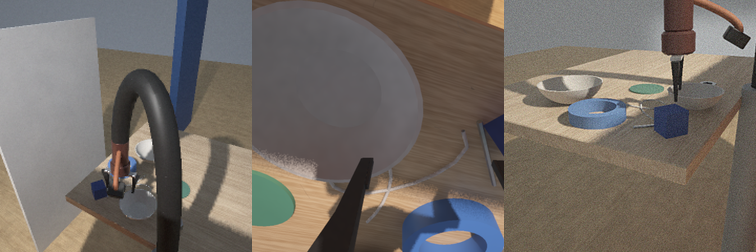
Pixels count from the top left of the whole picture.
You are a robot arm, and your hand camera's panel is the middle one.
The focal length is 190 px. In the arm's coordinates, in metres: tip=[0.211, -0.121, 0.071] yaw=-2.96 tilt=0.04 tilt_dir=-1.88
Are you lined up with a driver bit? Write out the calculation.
Driver bit: pixel (486, 151)
Spot straight below the gripper: (425, 124)
Gap right in the picture ≈ 0.055 m
Gap up in the picture ≈ -0.026 m
Picture right, in the arm's axes = (cos(yaw), sin(yaw)) = (cos(-2.96), sin(-2.96)) = (-0.984, -0.181)
Picture up, in the arm's axes = (-sin(yaw), cos(yaw)) = (0.181, -0.984)
Move = gap right × picture right + gap up × picture up = 0.055 × (-0.984, -0.181) + (-0.026) × (0.181, -0.984) = (-0.059, 0.016) m
New position = tip + move = (0.211, -0.121) + (-0.059, 0.016) = (0.152, -0.105) m
Length of the move = √((-0.059)² + 0.016²) = 0.061 m
Lined up (within 0.02 m)? 0.061 ≥ 0.02, so no
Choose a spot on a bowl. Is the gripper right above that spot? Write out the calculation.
Bowl: pixel (317, 90)
Spot straight below the gripper: (425, 124)
Gap right in the picture ≈ -0.083 m
Gap up in the picture ≈ 0.031 m
Picture right, in the arm's axes = (cos(yaw), sin(yaw)) = (cos(-2.96), sin(-2.96)) = (-0.984, -0.181)
Picture up, in the arm's axes = (-sin(yaw), cos(yaw)) = (0.181, -0.984)
Move = gap right × picture right + gap up × picture up = -0.083 × (-0.984, -0.181) + 0.031 × (0.181, -0.984) = (0.087, -0.015) m
New position = tip + move = (0.211, -0.121) + (0.087, -0.015) = (0.298, -0.136) m
Length of the move = √(0.087² + (-0.015)²) = 0.088 m
Lined up (within 0.02 m)? 0.088 ≥ 0.02, so no
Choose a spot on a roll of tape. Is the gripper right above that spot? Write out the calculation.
Roll of tape: pixel (452, 220)
Spot straight below the gripper: (425, 124)
Gap right in the picture ≈ 0.029 m
Gap up in the picture ≈ -0.096 m
Picture right, in the arm's axes = (cos(yaw), sin(yaw)) = (cos(-2.96), sin(-2.96)) = (-0.984, -0.181)
Picture up, in the arm's axes = (-sin(yaw), cos(yaw)) = (0.181, -0.984)
Move = gap right × picture right + gap up × picture up = 0.029 × (-0.984, -0.181) + (-0.096) × (0.181, -0.984) = (-0.046, 0.089) m
New position = tip + move = (0.211, -0.121) + (-0.046, 0.089) = (0.165, -0.032) m
Length of the move = √((-0.046)² + 0.089²) = 0.100 m
Lined up (within 0.02 m)? 0.100 ≥ 0.02, so no
